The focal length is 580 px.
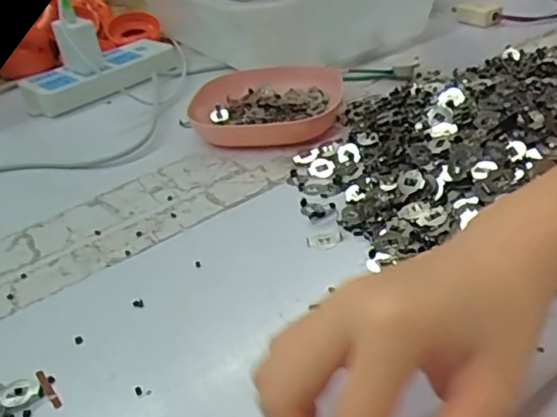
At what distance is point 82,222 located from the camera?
42.1cm

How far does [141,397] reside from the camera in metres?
0.28

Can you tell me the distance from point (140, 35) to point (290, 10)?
1.055ft

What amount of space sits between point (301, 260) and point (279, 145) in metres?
0.16

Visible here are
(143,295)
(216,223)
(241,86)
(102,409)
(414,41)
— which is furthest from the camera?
(414,41)

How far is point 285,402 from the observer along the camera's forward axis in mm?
189

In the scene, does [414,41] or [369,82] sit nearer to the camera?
[369,82]

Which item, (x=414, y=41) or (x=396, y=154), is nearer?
(x=396, y=154)

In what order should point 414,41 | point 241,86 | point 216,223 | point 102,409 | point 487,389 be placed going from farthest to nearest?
point 414,41
point 241,86
point 216,223
point 102,409
point 487,389

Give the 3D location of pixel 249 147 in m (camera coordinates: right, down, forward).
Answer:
(-0.025, -0.052, 0.487)

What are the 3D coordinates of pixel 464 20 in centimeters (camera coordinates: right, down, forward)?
(23.2, -23.4, 71.6)

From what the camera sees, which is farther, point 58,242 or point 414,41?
point 414,41

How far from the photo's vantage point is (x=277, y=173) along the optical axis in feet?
1.47

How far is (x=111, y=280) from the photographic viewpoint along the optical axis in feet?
1.17

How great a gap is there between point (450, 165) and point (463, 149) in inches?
0.66

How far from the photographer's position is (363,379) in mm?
180

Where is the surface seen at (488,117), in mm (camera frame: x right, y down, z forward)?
(145, -63, 397)

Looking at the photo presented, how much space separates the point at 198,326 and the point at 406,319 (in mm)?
157

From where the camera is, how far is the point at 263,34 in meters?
0.56

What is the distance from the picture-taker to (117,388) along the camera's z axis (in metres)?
0.28

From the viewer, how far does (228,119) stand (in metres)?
0.54

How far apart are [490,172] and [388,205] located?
65 mm

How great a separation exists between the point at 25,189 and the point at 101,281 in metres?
0.18
